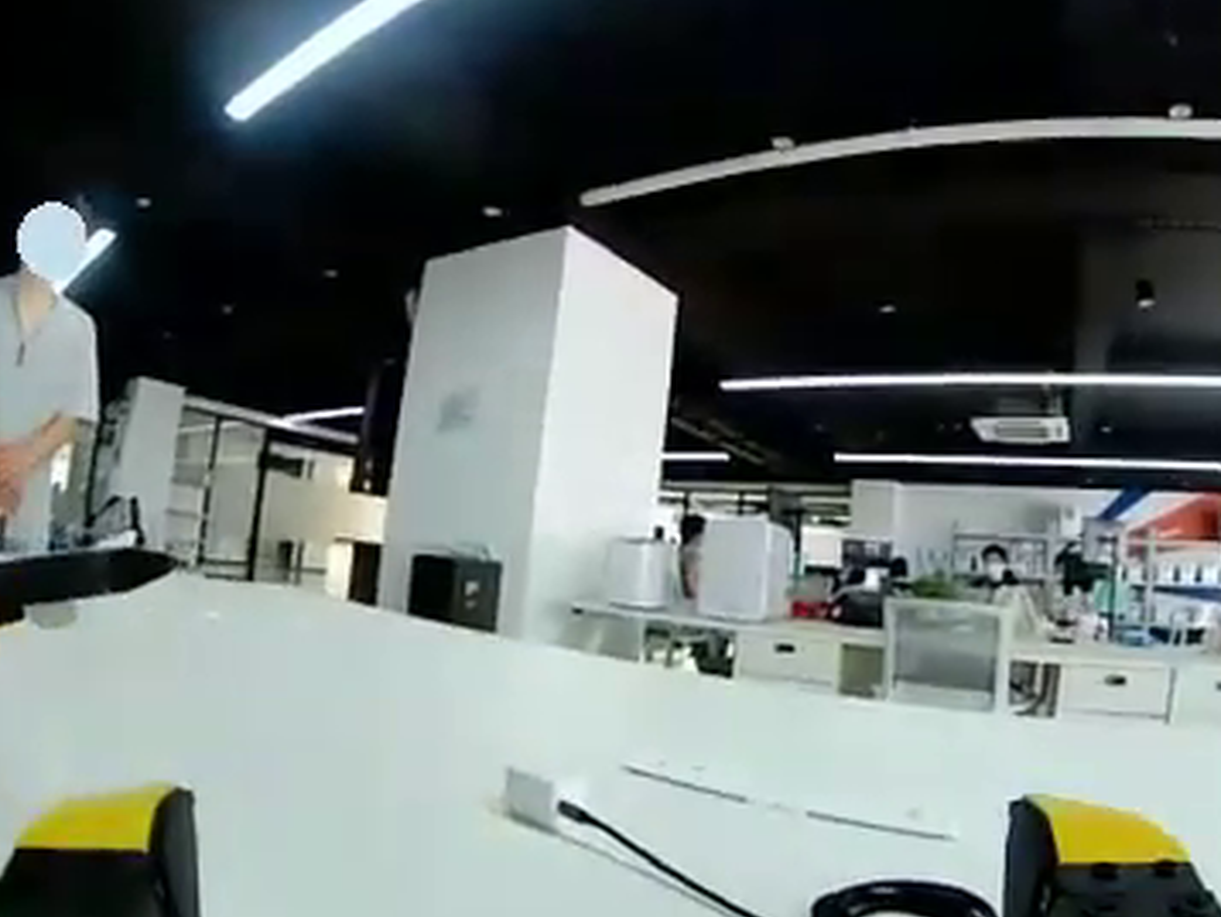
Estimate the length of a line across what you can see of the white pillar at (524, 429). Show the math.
Real size ≈ 142.6 cm
Edges: (400, 411), (661, 450)
Apparent size = √((661 − 400)² + (450 − 411)²) = 264 px
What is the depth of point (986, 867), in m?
0.386
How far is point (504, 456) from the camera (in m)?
3.358
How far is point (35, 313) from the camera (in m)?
1.376
